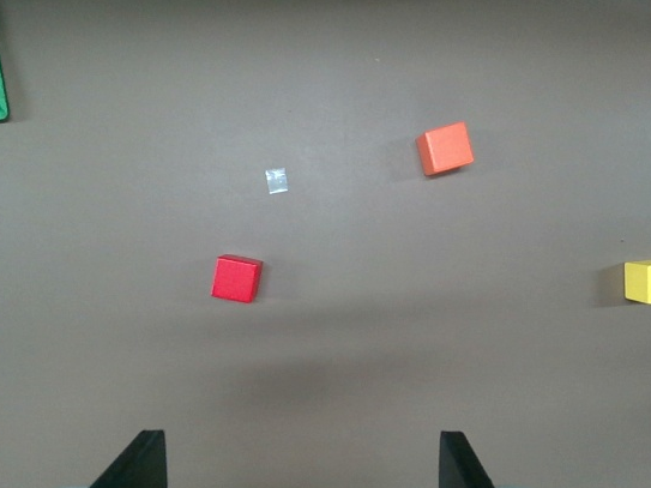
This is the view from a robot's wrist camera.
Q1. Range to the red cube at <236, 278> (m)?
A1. 0.552

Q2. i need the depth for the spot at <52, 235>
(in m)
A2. 0.596

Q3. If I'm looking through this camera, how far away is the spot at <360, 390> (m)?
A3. 0.613

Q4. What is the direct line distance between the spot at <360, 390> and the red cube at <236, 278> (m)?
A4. 0.225

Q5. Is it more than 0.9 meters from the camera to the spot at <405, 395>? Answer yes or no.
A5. No

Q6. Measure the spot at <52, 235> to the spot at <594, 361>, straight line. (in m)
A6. 0.737

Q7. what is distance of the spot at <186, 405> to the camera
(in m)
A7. 0.610

